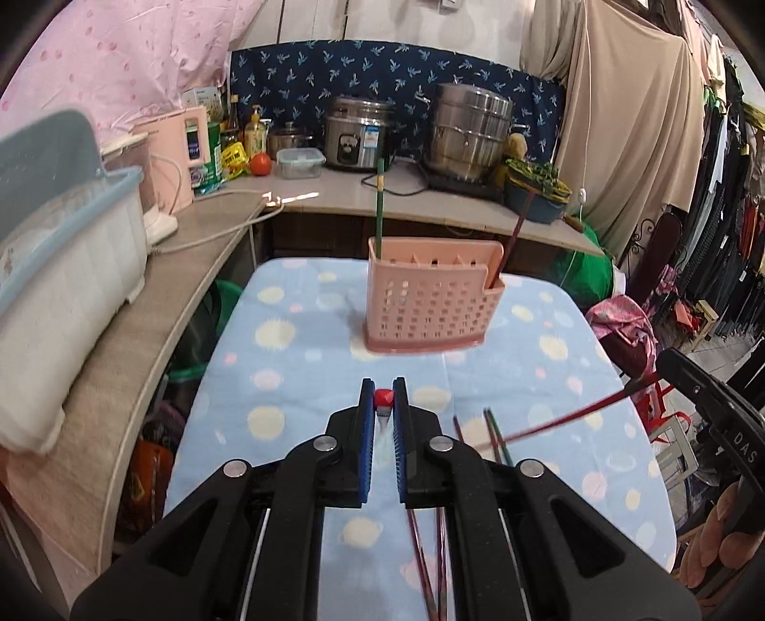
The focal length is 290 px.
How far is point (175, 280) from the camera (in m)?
0.368
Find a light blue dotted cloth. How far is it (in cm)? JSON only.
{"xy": [290, 361], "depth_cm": 37.4}
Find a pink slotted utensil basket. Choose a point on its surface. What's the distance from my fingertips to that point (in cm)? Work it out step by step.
Where the fingertips would meet: pixel (383, 386), depth ≈ 13.1 cm
Pink slotted utensil basket: pixel (434, 294), depth ≈ 35.0 cm
Forward = object depth - fingertip depth = 35.0 - 13.1 = 21.9 cm
Right of the fingertips ≈ 6.1 cm
Down from the fingertips ≈ -5.3 cm
Distance = sqrt(forward^2 + right^2 + down^2) = sqrt(21.9^2 + 6.1^2 + (-5.3)^2) = 23.3 cm
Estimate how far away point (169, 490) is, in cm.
21.2
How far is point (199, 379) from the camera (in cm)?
52.1
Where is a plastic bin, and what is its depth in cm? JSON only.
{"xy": [304, 162], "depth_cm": 77.5}
